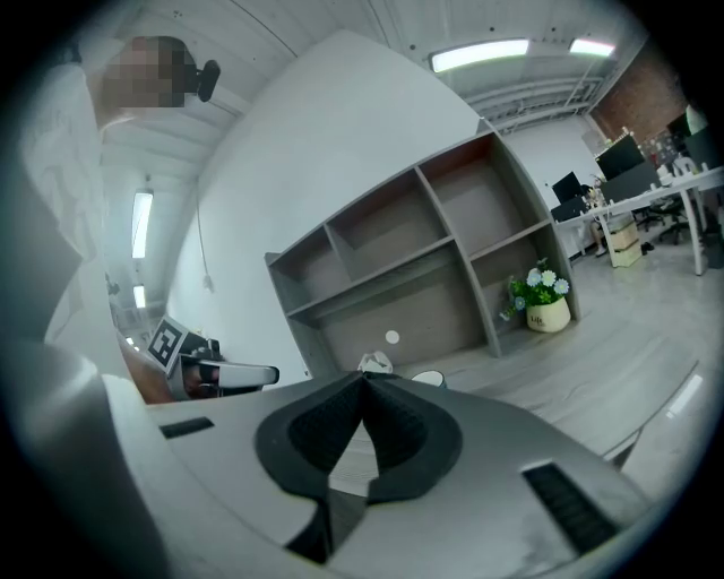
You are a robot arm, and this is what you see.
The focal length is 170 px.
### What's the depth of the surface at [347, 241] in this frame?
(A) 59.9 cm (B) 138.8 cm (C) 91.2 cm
A

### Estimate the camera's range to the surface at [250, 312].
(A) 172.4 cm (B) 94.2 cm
B

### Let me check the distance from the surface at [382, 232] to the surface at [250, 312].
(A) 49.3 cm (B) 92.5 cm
B

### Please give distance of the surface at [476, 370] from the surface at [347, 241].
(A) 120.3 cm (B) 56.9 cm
B

